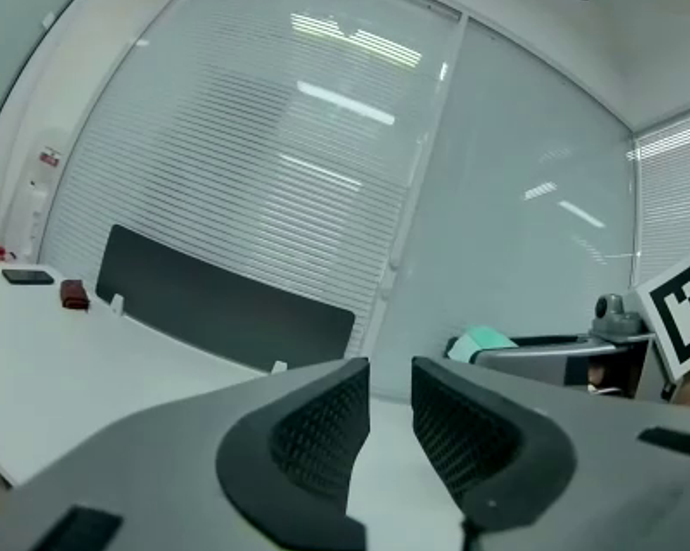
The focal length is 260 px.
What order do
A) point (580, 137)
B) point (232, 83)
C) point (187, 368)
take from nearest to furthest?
point (187, 368)
point (232, 83)
point (580, 137)

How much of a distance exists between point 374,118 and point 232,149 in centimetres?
47.6

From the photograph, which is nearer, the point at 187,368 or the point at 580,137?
the point at 187,368

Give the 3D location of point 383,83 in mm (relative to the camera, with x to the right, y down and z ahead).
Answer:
(115, -680, 769)

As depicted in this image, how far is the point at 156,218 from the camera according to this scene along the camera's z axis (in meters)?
0.75

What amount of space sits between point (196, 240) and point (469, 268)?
0.87m

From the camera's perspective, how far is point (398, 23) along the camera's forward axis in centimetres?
75.9

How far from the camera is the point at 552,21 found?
78.2 cm

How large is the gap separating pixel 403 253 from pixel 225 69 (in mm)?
901

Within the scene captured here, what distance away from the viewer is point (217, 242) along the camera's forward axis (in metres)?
0.76

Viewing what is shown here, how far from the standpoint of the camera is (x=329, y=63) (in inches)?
29.69

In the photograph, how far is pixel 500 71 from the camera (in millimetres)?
790

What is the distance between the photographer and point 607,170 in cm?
84.2

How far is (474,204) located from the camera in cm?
80.4

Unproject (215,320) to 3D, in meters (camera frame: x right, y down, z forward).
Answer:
(-0.372, 0.134, 0.739)

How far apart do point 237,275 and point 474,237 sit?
75.6 centimetres

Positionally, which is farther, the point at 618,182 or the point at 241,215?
the point at 618,182

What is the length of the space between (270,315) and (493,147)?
0.96 meters

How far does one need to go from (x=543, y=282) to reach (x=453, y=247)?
424mm

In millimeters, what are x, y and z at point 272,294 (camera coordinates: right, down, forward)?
(-203, 55, 741)

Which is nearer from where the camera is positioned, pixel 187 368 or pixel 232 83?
pixel 187 368

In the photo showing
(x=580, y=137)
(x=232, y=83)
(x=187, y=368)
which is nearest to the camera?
(x=187, y=368)

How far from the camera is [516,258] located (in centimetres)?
82.2
